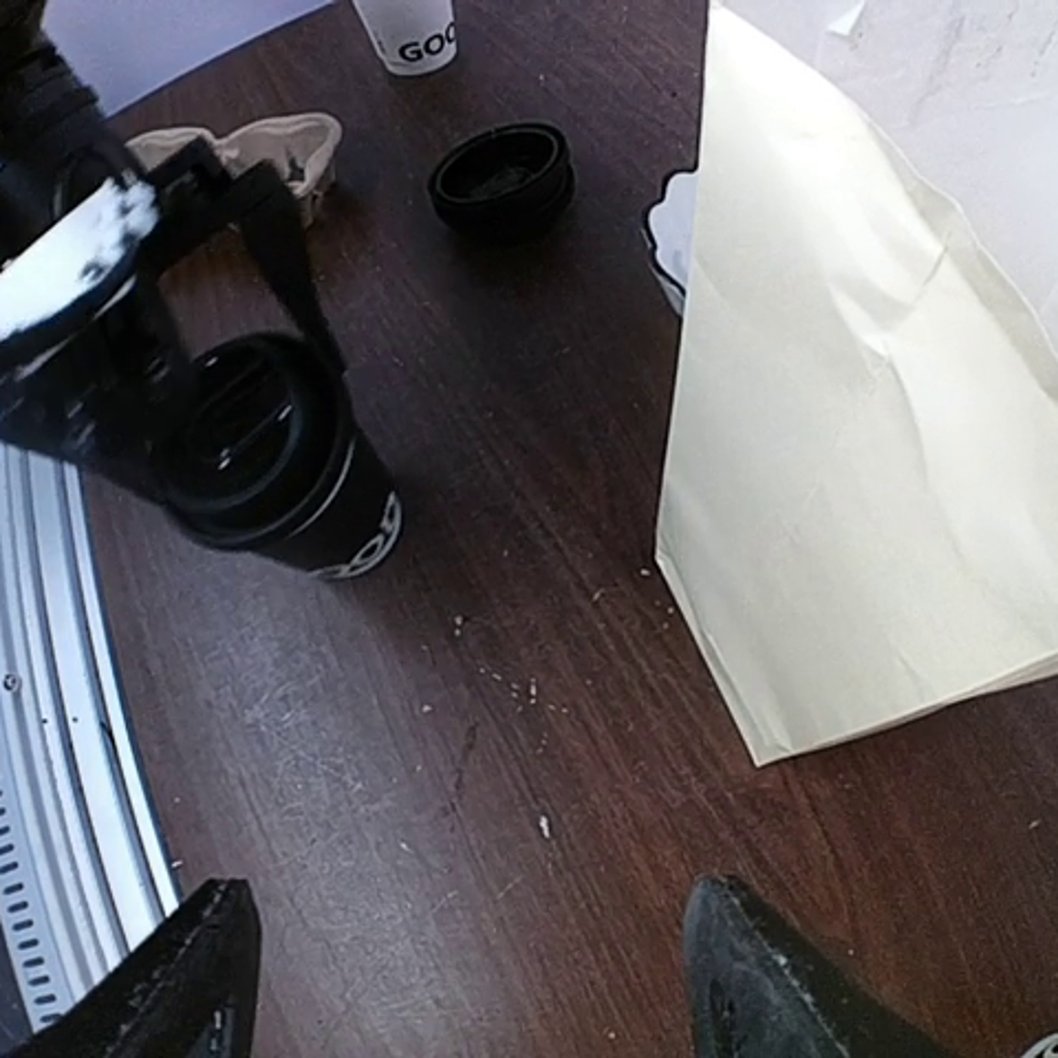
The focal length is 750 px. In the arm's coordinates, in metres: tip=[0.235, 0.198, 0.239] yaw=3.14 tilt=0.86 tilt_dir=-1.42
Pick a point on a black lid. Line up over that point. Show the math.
Black lid: at (503, 186)
Spot straight below the gripper: (568, 867)
Gap right in the picture ≈ -0.008 m
Gap up in the picture ≈ 0.383 m
Picture right, in the arm's axes = (cos(yaw), sin(yaw)) = (cos(3.14), sin(3.14)) = (-1.000, 0.002)
Picture up, in the arm's axes = (-sin(yaw), cos(yaw)) = (-0.002, -1.000)
Move = gap right × picture right + gap up × picture up = -0.008 × (-1.000, 0.002) + 0.383 × (-0.002, -1.000) = (0.007, -0.383) m
Goal = tip + move = (0.235, 0.198) + (0.007, -0.383) = (0.242, -0.185) m
Length of the move = √(0.007² + (-0.383)²) = 0.383 m
Already lined up (within 0.02 m)? 0.383 ≥ 0.02, so no
